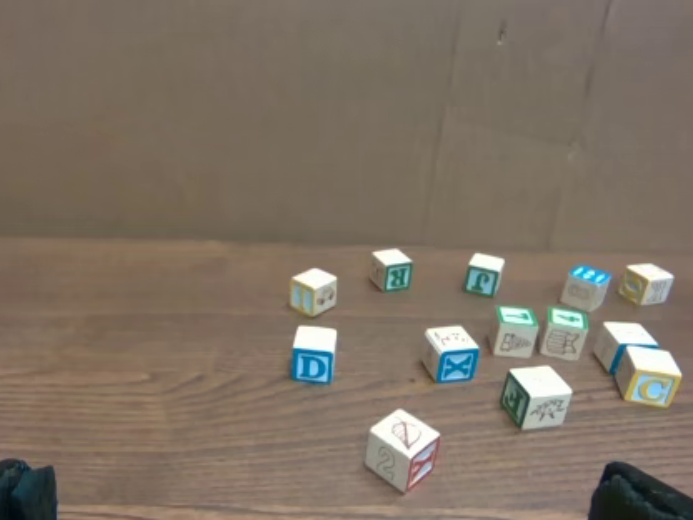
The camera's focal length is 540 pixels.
Going 200 millimeters along the direction the fingers point: short of the blue-edged cube located at (314, 339) still?
yes

Q: lateral offset of the blue-edged cube located at (314, 339) from the end effector's fingertips.
right: 8 millimeters

